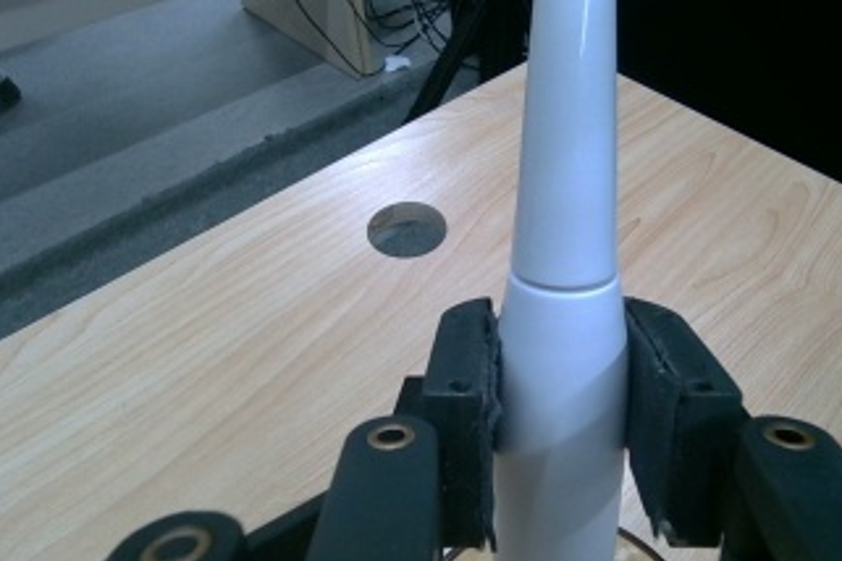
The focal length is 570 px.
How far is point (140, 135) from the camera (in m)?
1.33
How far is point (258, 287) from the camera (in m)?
0.32
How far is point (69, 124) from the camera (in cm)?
133.9
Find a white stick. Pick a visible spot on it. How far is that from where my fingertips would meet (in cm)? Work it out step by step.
Where the fingertips would meet: pixel (547, 352), depth ≈ 11.4 cm
White stick: pixel (562, 321), depth ≈ 8.8 cm
Ahead = object depth − fingertip depth = 8.8 − 11.4 = -2.6 cm
Right of the fingertips ≈ 0.0 cm
Down from the fingertips ≈ -0.6 cm
Total distance = √(ahead² + right² + down²) = √((-2.6)² + 0.0² + (-0.6)²) = 2.7 cm
